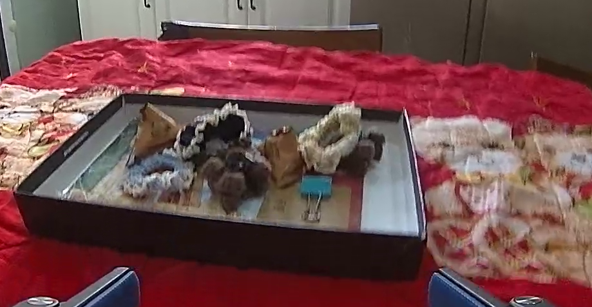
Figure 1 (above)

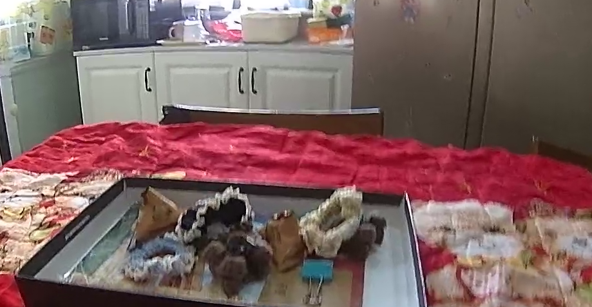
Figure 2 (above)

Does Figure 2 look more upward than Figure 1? yes
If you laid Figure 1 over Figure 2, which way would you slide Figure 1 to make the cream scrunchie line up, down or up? down
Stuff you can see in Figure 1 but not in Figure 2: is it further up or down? down
